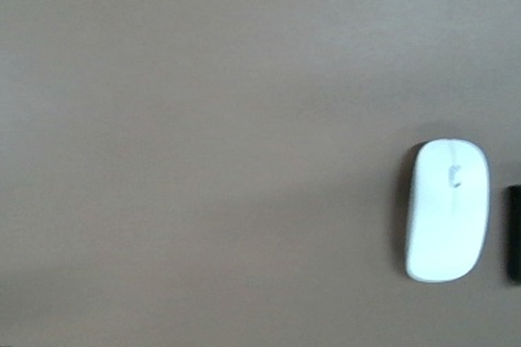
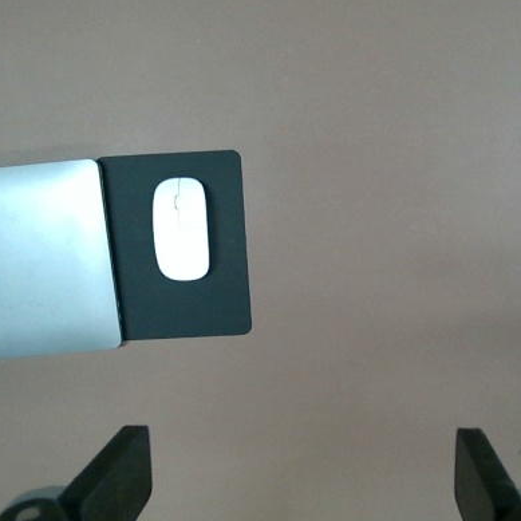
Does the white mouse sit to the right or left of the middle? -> Left
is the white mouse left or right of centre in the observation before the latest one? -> Right
